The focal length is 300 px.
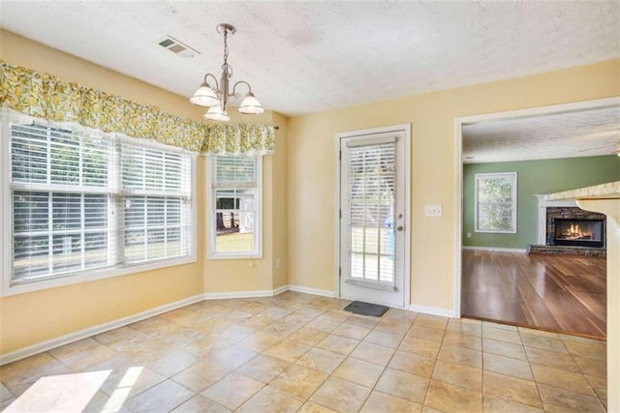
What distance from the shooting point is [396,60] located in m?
2.65

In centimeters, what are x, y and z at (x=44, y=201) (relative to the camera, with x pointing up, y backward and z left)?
(4, -247, 220)

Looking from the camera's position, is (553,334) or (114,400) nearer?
(114,400)

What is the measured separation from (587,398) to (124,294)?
3782mm

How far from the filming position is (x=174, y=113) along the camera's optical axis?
3.44 m

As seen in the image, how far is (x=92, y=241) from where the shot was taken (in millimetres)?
2785

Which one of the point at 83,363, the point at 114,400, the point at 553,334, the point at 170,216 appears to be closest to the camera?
the point at 114,400

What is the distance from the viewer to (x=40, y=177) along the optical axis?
2.44 m

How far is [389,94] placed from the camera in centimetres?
345

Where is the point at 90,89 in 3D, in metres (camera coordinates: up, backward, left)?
(1.04, -2.66, 1.95)

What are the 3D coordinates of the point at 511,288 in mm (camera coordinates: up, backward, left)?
(-1199, -4359, -2940)

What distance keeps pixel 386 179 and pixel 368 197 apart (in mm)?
309

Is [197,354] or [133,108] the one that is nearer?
[197,354]

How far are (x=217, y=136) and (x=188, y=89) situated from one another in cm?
65

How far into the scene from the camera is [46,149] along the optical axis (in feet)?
8.11

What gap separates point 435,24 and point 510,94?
143cm

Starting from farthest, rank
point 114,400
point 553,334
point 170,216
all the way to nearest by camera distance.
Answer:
point 170,216
point 553,334
point 114,400

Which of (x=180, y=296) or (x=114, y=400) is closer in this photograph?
(x=114, y=400)

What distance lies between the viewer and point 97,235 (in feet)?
9.26

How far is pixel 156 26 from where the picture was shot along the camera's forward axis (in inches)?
84.7

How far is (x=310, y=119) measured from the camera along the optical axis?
4.12 metres

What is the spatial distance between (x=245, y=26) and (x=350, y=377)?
8.53 ft

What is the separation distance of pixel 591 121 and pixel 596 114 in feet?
1.47
